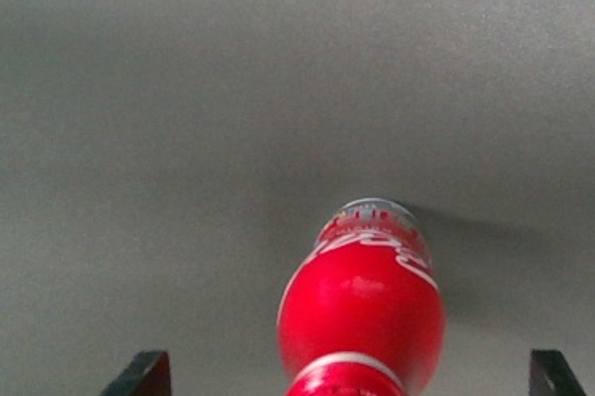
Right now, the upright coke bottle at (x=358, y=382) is 0.029 m from the gripper tips.
